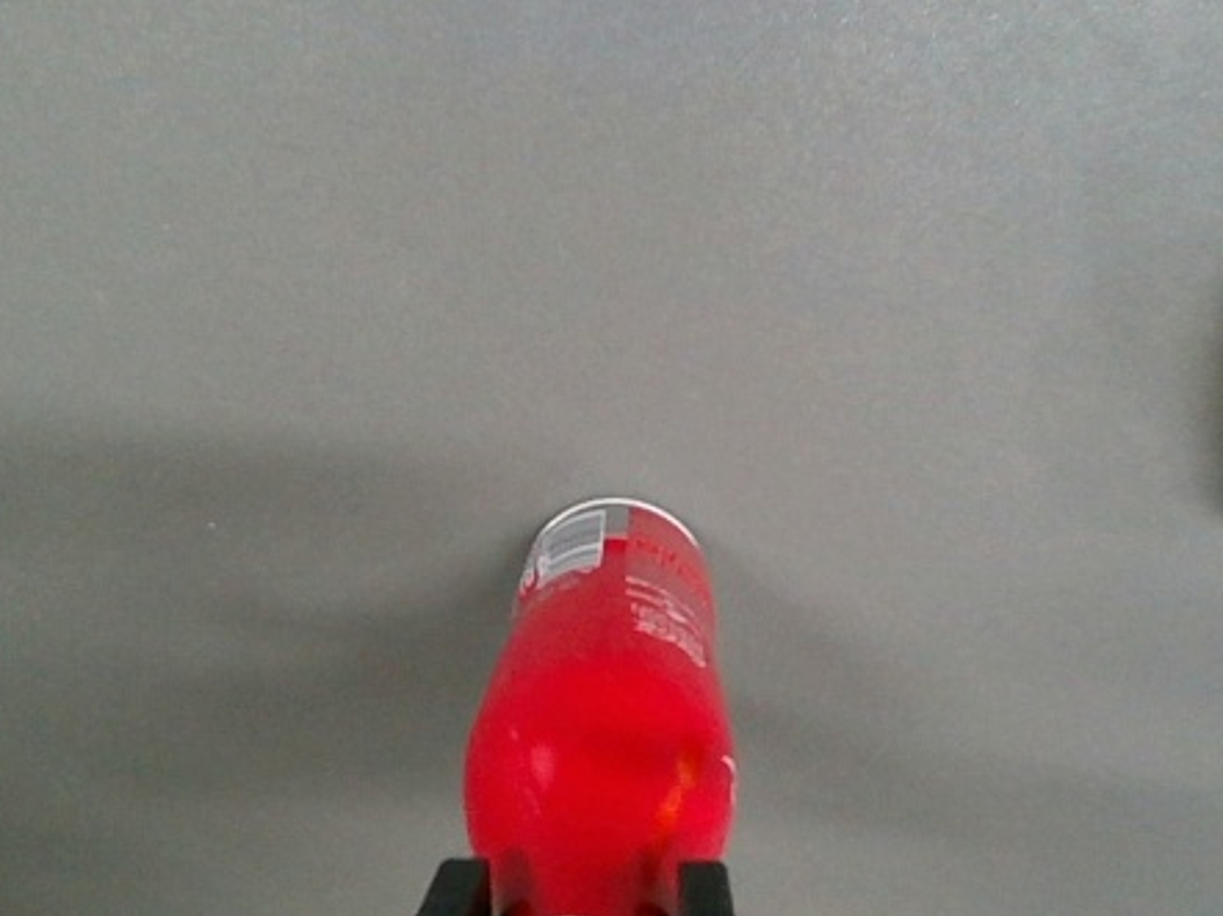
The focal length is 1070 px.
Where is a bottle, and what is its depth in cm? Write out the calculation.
Pixel: (596, 707)
Edge pixels: (474, 848), (723, 848)
Apparent span = 723 - 474 = 249 px
Actual span ≈ 4.2 cm
Depth = focal length * actual span / apparent span = 1070 * 4.2 / 249 = 18.0 cm
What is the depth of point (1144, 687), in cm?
31.6
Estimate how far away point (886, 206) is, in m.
0.27
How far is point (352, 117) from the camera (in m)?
0.26
